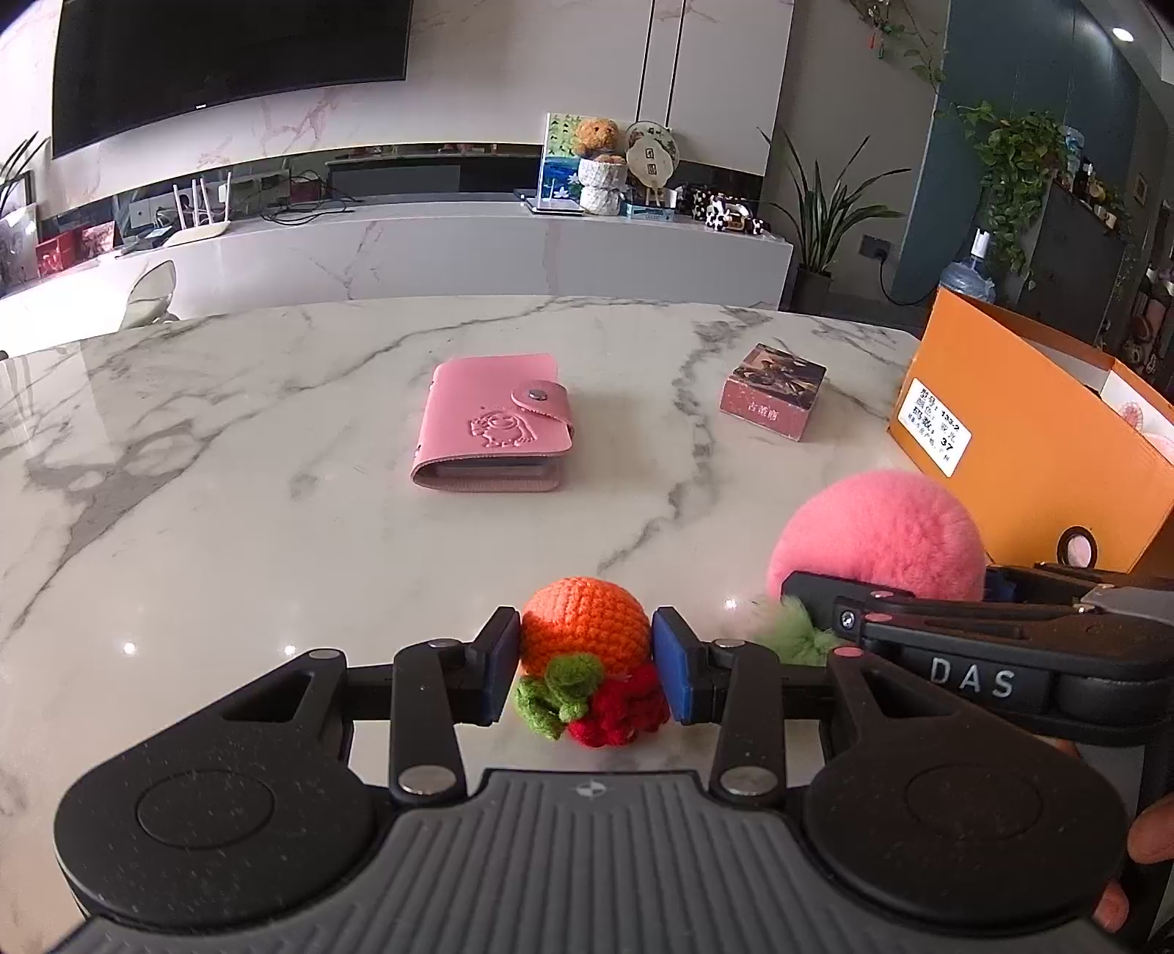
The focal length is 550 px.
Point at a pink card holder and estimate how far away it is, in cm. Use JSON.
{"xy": [495, 428], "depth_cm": 25.9}
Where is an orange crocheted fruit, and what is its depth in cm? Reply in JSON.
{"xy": [577, 614], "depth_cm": 13.8}
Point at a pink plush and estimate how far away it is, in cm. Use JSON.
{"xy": [894, 528], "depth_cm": 15.1}
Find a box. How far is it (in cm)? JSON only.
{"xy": [772, 389], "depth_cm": 32.2}
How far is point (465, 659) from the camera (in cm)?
10.8
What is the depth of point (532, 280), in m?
1.414
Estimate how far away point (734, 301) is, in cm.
159.1
